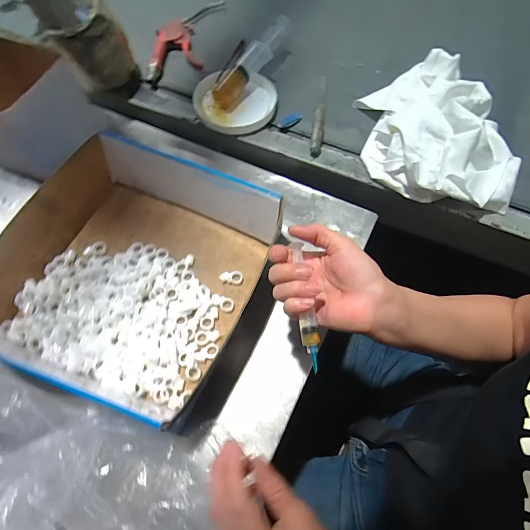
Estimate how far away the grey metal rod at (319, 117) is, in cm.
53.4
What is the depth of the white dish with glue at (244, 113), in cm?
53.6
